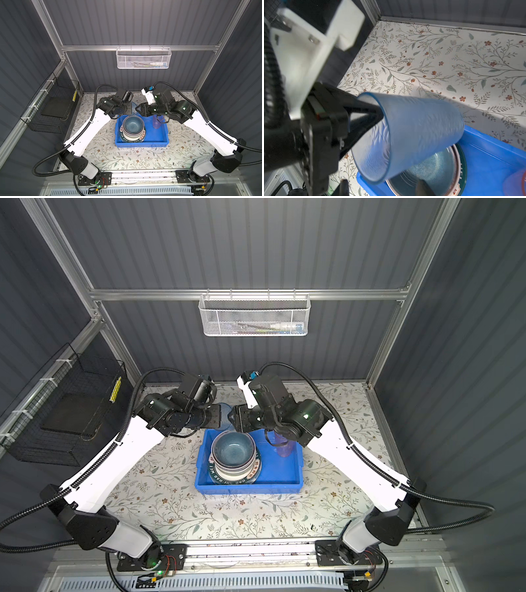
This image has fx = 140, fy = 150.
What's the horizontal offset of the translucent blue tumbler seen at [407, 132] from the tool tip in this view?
Right by 2.4 centimetres
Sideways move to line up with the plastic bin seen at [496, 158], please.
Right by 27.0 centimetres
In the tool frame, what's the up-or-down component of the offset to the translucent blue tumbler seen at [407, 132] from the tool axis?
Up by 0.6 centimetres
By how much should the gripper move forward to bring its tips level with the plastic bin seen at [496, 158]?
18.5 centimetres
